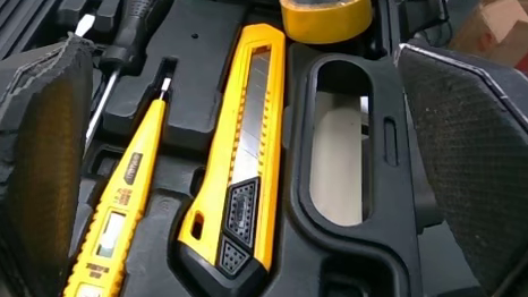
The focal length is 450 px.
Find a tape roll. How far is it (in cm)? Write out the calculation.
Position in the image: (316, 18)
Edge pixels: (281, 10), (371, 10)
Span in pixels = 371 - 281 = 90 px
Physical span: about 4.5 cm
Distance from the camera = focal length * physical span / span in pixels = 450 * 4.5 / 90 = 22.5 cm
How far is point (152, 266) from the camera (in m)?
0.165
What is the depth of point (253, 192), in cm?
18.2
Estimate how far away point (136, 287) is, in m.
0.162
